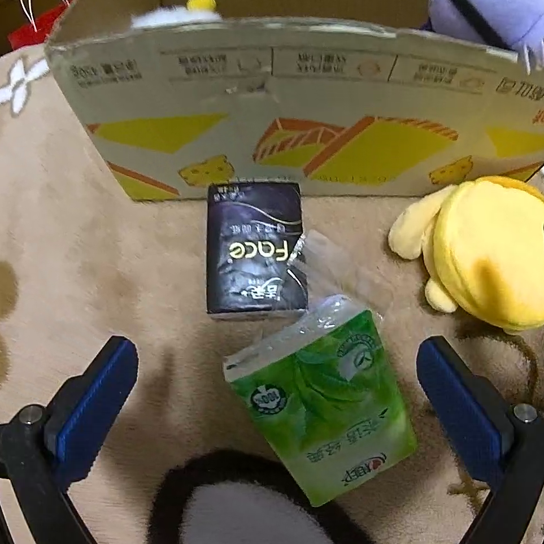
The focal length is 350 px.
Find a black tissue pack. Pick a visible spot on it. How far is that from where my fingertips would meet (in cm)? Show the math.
Where the fingertips would meet: at (277, 332), depth ~ 13.1 cm
Black tissue pack: at (252, 220), depth ~ 16.1 cm
Forward = object depth - fingertip depth = 16.1 - 13.1 = 3.0 cm
Right of the fingertips ~ -1.2 cm
Down from the fingertips ~ -4.4 cm
Distance = sqrt(forward**2 + right**2 + down**2) = sqrt(3.0**2 + (-1.2)**2 + (-4.4)**2) = 5.5 cm
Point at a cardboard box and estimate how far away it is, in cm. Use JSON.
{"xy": [315, 87], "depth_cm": 11.3}
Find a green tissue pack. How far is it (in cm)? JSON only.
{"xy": [318, 386], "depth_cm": 10.7}
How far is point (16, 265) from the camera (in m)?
0.167
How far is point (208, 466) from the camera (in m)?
0.133
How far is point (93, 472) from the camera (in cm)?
12.5
